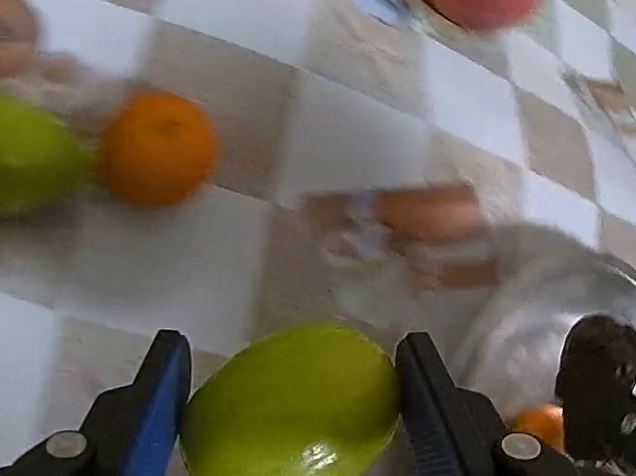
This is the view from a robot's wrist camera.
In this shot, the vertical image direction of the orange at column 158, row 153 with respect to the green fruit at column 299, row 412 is up.
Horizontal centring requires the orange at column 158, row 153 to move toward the right.
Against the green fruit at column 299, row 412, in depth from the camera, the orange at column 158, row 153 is farther.
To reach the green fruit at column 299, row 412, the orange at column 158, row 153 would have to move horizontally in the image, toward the right.
